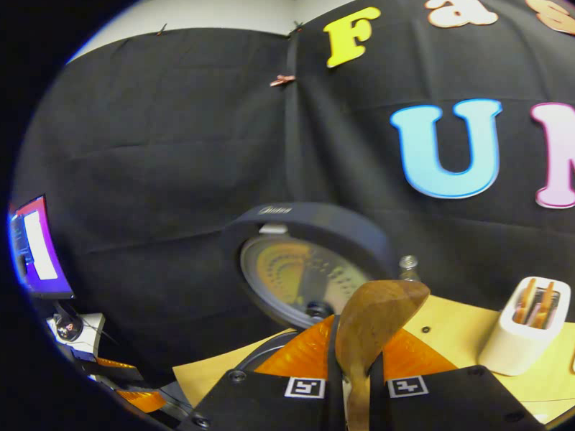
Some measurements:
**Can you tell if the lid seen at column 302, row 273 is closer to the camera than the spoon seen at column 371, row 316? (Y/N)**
N

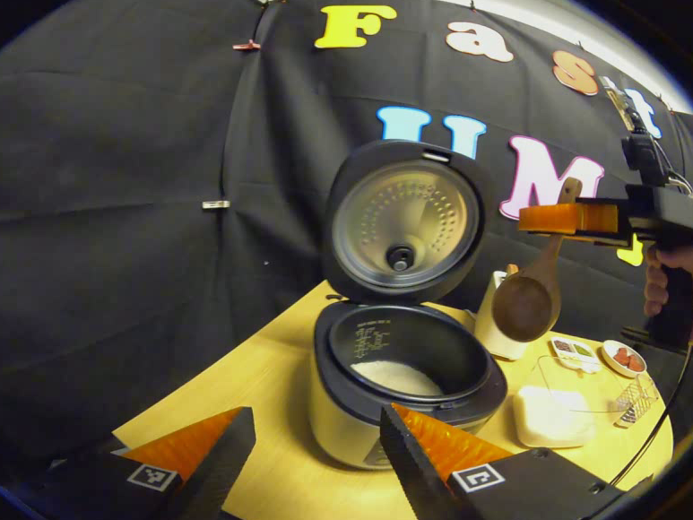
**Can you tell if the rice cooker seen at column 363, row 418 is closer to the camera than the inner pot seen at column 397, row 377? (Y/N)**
Y

